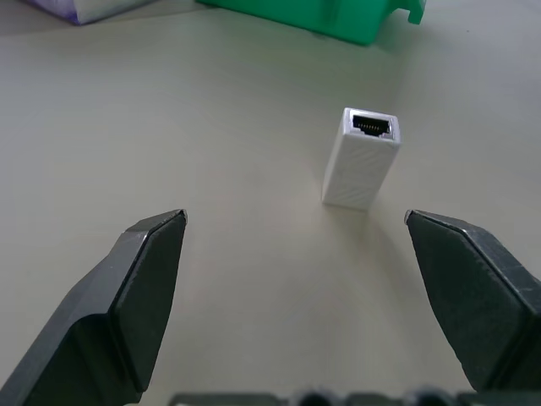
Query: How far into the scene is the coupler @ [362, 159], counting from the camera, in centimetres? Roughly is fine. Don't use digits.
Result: Twelve centimetres.
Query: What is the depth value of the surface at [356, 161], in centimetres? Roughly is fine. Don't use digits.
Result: Twelve centimetres.
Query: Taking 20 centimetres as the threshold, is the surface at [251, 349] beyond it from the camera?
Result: Nope.
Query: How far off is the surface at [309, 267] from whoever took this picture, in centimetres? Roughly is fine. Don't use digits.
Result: Twelve centimetres.
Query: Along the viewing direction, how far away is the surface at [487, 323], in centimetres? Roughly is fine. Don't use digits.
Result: Seven centimetres.
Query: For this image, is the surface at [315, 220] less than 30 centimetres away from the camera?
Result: Yep.
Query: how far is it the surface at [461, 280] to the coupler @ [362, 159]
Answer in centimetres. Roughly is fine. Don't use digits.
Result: Six centimetres.
